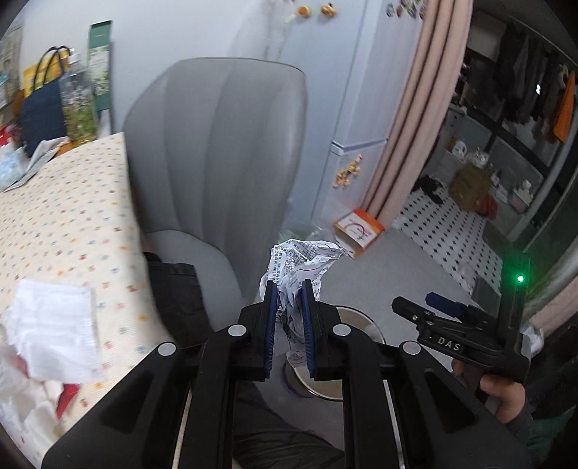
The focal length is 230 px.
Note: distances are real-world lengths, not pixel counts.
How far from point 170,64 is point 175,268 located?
824mm

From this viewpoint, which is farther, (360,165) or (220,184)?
(360,165)

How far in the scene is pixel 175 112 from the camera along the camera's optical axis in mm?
438

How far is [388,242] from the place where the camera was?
1.376m

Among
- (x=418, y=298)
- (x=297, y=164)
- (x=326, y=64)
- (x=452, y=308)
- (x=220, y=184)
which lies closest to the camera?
(x=452, y=308)

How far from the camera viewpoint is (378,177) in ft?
4.032

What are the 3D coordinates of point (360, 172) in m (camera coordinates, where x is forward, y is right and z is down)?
(1.078, 0.357, -0.310)

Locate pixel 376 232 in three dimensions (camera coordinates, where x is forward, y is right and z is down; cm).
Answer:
(126.0, 50.8, -1.2)

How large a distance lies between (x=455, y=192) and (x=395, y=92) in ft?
5.924

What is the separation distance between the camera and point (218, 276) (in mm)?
537

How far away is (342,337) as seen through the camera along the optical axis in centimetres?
7.3

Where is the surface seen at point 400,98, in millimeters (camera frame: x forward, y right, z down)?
(896, 560, -674)

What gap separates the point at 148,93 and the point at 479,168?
284.2 cm

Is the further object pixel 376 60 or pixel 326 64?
pixel 326 64

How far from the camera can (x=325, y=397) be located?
0.395 m

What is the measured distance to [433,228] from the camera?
1596 millimetres

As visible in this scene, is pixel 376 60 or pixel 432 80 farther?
pixel 432 80

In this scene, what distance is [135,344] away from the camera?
14.1 centimetres

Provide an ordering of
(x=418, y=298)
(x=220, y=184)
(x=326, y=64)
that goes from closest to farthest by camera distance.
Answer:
1. (x=220, y=184)
2. (x=326, y=64)
3. (x=418, y=298)

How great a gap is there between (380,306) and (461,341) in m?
1.007

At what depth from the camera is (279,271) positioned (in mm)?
130

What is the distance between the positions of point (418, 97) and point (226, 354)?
122.9 centimetres

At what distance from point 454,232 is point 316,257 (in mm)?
2044
